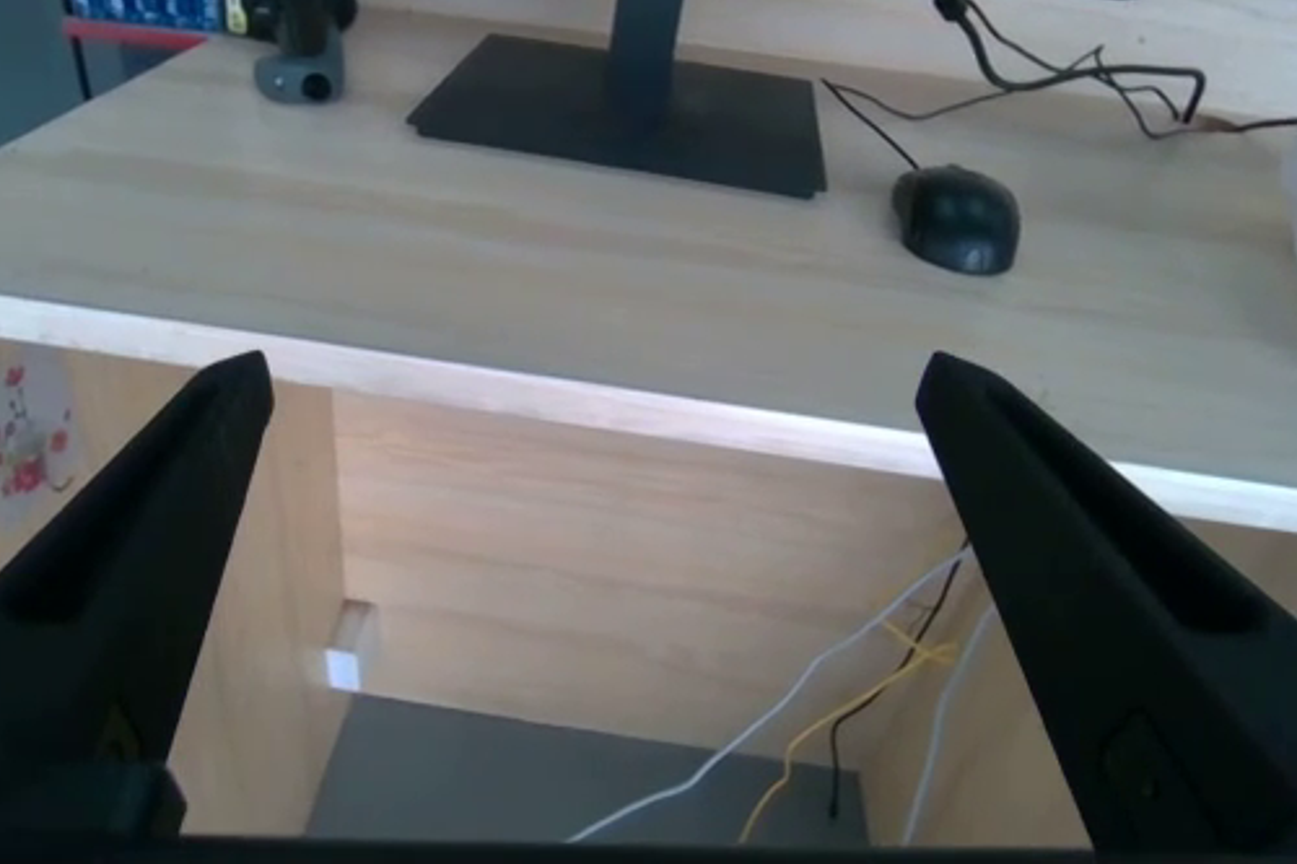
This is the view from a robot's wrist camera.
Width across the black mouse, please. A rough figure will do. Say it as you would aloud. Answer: Six centimetres.
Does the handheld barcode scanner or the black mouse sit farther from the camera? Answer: The handheld barcode scanner.
